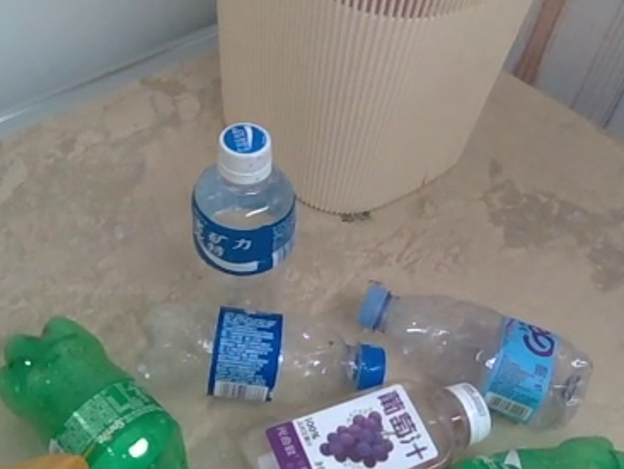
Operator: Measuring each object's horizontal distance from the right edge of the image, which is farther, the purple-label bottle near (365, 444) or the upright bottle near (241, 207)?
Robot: the upright bottle
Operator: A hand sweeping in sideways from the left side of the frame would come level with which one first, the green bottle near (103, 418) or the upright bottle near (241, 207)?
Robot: the green bottle
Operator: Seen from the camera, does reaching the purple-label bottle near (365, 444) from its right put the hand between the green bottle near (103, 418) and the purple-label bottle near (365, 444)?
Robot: no
